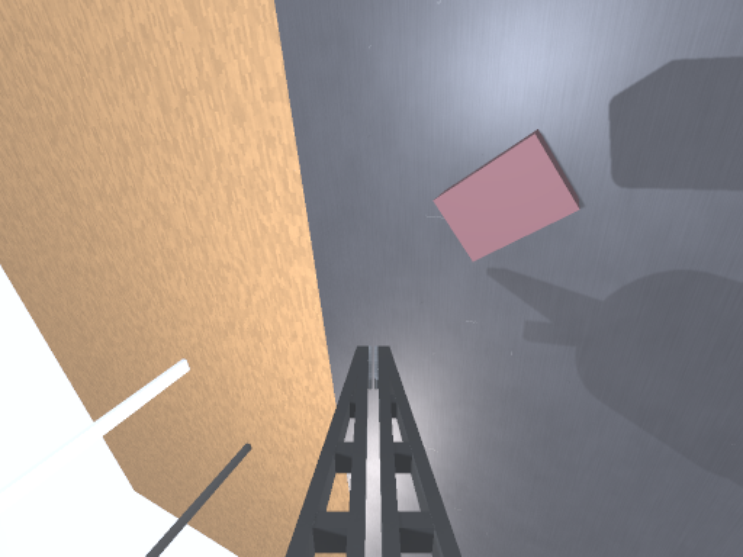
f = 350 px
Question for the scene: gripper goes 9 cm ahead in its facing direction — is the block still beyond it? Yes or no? Yes
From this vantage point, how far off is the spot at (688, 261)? 22.8 cm
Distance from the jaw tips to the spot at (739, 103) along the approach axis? 10.8 cm
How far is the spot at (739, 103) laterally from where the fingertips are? Right: 19.4 cm
